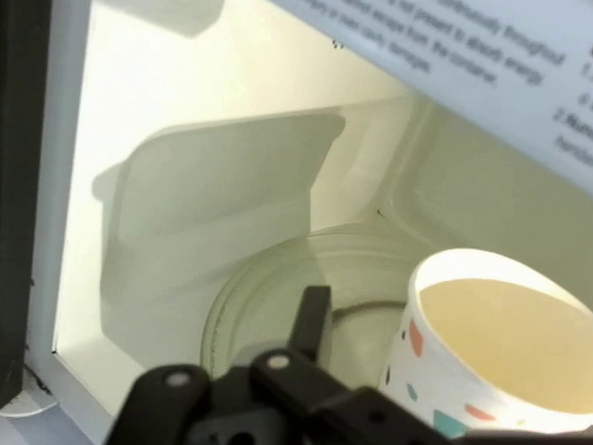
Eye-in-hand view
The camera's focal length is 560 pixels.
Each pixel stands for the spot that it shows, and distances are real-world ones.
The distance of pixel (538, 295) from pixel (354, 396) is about 0.17 metres.
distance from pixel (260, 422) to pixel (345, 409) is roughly 0.03 metres
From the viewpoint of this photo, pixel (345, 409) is 0.09 metres away.
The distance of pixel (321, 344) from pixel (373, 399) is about 0.04 metres.
